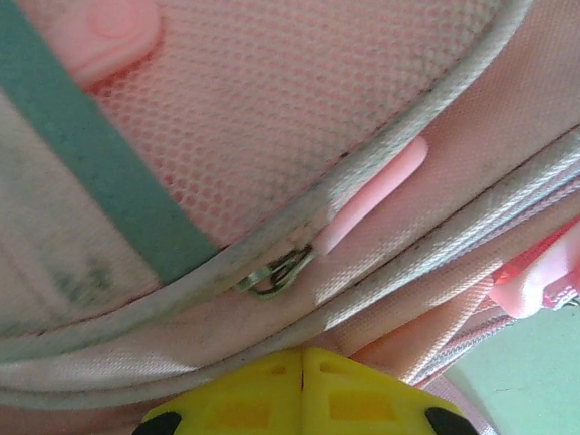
Let me know the depth of the metal zip slider at (274,276). -> Approximately 7.8 cm
camera to the spot at (237,197) distance pls -> Approximately 7.6 cm
please estimate depth for the spot at (172,134) -> Approximately 7.7 cm
Report the point-to-point distance between the metal zip slider at (274,276) and the spot at (270,127). -> Approximately 2.9 cm
